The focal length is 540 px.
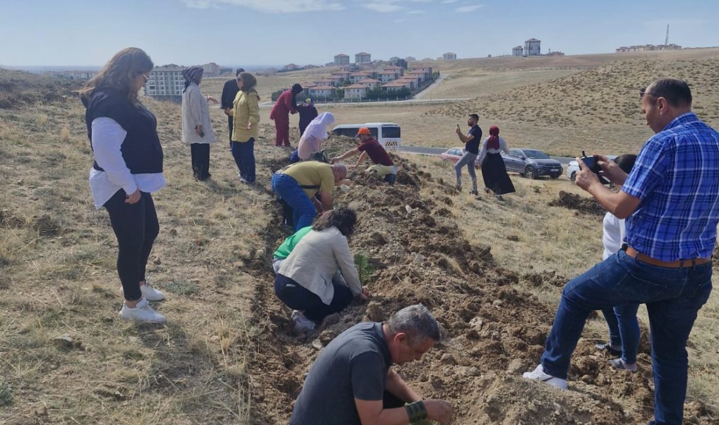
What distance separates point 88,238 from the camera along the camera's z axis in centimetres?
538

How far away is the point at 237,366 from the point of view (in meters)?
3.54

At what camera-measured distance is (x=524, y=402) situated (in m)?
2.89

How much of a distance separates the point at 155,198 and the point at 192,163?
1539mm

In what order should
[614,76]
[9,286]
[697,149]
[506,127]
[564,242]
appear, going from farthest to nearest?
[614,76] → [506,127] → [564,242] → [9,286] → [697,149]

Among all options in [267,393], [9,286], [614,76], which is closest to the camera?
[267,393]

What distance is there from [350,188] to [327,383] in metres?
7.02

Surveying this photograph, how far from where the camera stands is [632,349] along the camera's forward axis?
4000 mm

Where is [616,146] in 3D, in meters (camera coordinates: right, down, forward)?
(15.84, -4.09, 33.22)

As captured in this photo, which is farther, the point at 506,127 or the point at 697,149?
the point at 506,127

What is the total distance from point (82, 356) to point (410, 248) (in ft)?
12.9

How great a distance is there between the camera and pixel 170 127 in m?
13.4

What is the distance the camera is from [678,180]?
2650 millimetres

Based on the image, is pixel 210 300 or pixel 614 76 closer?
pixel 210 300

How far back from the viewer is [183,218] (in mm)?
6531

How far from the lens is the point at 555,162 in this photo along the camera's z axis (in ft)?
69.7

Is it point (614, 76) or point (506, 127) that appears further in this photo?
point (614, 76)

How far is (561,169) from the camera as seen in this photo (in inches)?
842

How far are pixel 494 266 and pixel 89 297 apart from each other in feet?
16.8

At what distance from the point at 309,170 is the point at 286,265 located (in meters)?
1.76

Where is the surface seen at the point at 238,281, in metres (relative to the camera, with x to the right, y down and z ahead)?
(-1.15, 0.66, 5.14)

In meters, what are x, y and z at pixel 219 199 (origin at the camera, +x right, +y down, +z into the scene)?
(-1.97, -0.18, 7.59)

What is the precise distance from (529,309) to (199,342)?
3.12 m
